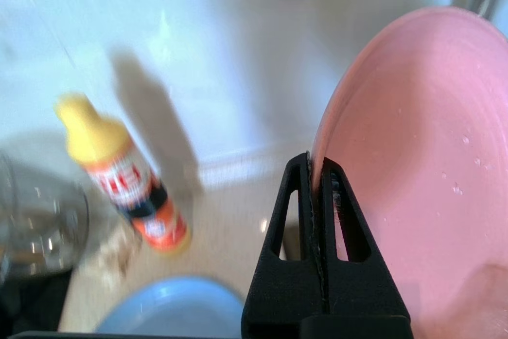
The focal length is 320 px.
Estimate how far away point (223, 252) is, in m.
0.422
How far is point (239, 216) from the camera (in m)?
0.456
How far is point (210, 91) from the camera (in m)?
0.408
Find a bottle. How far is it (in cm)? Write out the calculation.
Position in the image: (102, 149)
Opposite edges: (102, 190), (141, 155)
Size in the image = sqrt((141 - 102)**2 + (190 - 155)**2) = 52 px
True size ~ 5.1 cm
Depth = focal length * true size / size in the image = 320 * 5.1 / 52 = 31.4 cm
